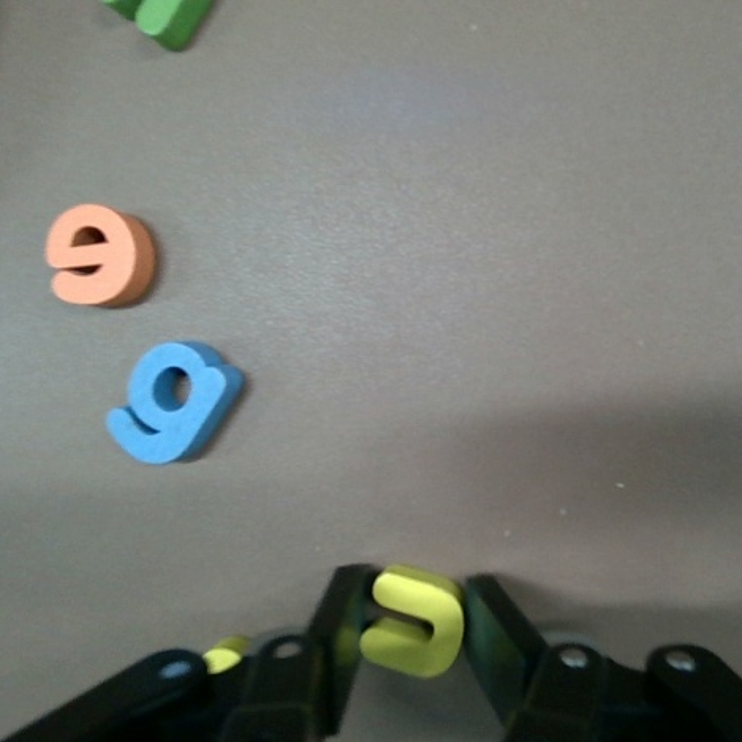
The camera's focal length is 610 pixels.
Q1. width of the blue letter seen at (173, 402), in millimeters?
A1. 26 mm

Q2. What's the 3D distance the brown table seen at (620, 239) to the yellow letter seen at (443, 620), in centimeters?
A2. 10.2 cm

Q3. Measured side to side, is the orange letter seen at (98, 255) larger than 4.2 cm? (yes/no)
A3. no

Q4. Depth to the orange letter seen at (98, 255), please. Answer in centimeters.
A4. 15.7 cm

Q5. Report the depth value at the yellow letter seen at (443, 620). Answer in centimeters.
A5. 14.9 cm

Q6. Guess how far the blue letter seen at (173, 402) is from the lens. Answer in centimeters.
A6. 16.2 cm

